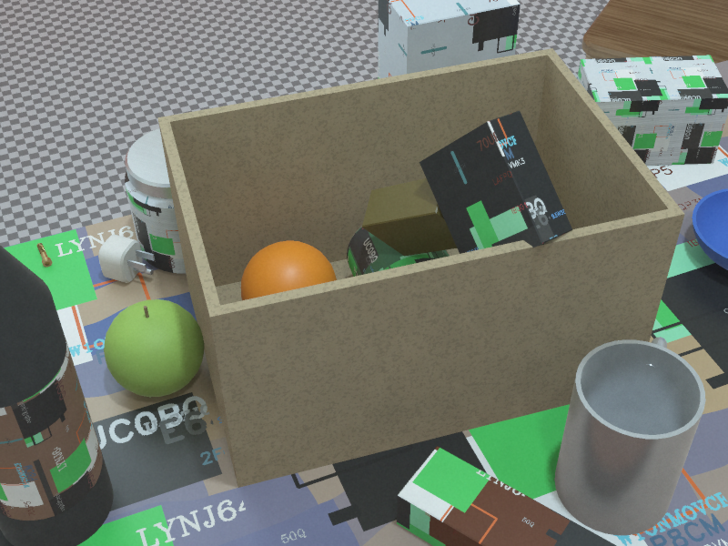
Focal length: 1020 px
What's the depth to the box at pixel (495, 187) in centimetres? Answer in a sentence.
The box at pixel (495, 187) lies at roughly 62.6 cm from the camera.
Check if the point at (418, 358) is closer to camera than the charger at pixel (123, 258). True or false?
True.
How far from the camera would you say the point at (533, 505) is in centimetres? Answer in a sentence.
From where the picture was taken, the point at (533, 505) is about 64.5 cm away.
